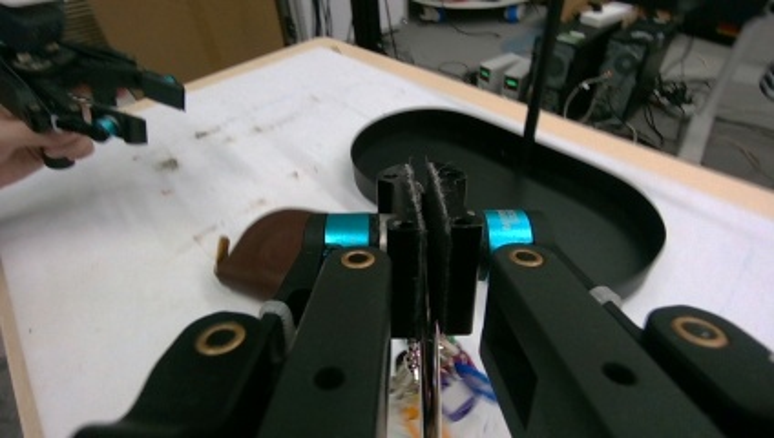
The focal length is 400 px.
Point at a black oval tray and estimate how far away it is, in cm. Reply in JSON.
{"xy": [605, 221], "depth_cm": 34.5}
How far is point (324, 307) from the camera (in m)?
0.060
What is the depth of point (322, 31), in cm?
131.6
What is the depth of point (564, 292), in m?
0.064
